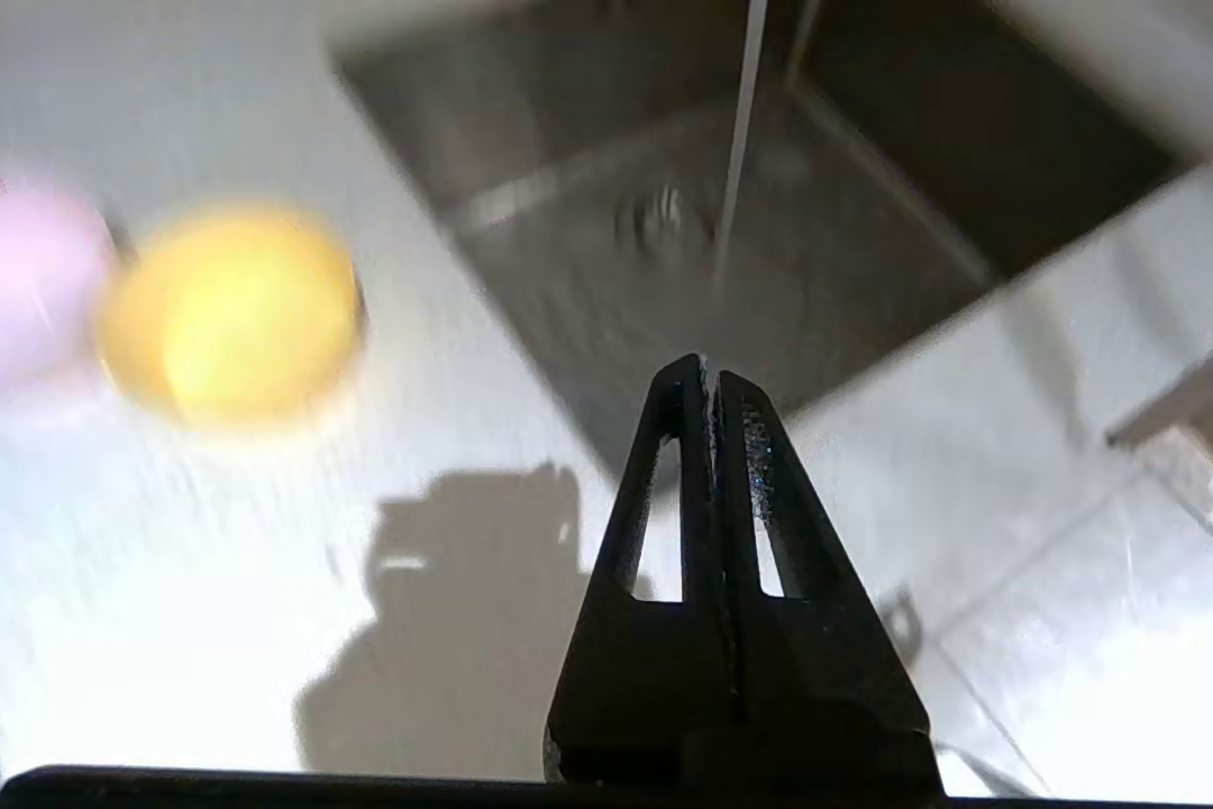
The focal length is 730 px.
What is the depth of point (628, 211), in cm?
72.2
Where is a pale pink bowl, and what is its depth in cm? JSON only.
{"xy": [14, 254], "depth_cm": 40.6}
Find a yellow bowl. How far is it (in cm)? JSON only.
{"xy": [228, 327], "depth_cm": 40.4}
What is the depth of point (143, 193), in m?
0.436
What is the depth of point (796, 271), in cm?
70.7
